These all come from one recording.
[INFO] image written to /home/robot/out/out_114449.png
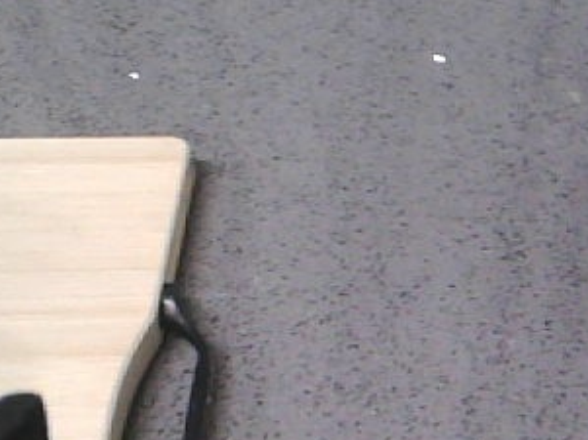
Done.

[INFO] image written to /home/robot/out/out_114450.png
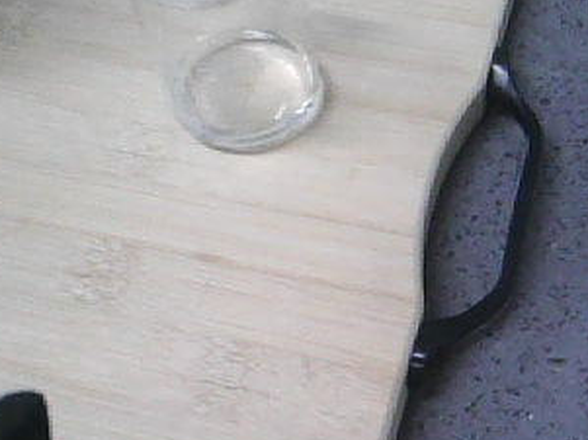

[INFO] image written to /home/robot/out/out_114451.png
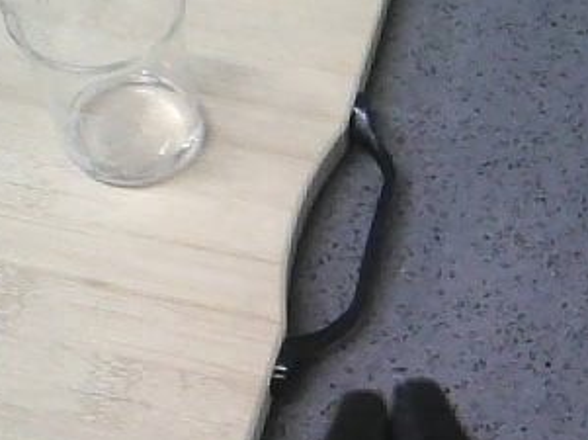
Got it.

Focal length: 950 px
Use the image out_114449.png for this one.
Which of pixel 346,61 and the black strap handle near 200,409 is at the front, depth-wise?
The black strap handle near 200,409
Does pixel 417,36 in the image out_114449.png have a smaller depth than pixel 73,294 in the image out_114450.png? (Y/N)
N
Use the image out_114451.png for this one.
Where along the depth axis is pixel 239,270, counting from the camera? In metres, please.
Around 0.293 meters
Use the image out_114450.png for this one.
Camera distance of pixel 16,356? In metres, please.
Around 0.244 meters
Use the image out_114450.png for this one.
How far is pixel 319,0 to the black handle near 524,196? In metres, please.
Around 0.093 meters
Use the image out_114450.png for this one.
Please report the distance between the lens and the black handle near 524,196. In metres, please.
Around 0.262 meters
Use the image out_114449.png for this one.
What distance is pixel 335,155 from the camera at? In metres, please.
Around 0.430 meters
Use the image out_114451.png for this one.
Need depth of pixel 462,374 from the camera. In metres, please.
Around 0.292 meters
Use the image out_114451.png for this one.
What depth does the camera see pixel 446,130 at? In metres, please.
Around 0.342 meters
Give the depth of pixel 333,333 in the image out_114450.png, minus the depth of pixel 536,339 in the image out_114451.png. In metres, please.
-0.061 meters
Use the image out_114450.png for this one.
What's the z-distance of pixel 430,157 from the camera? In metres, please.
Around 0.262 meters
